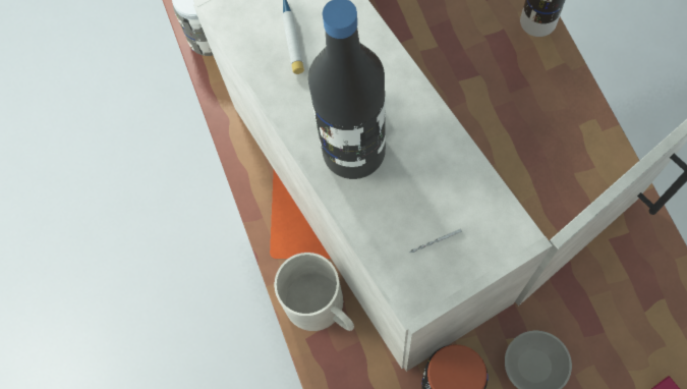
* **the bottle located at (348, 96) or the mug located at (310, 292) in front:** the bottle
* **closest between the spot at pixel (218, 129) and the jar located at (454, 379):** the jar located at (454, 379)
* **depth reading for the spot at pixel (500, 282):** 0.96 m
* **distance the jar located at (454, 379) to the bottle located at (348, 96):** 0.45 m
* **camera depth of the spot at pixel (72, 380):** 1.96 m
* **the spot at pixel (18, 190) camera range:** 2.14 m
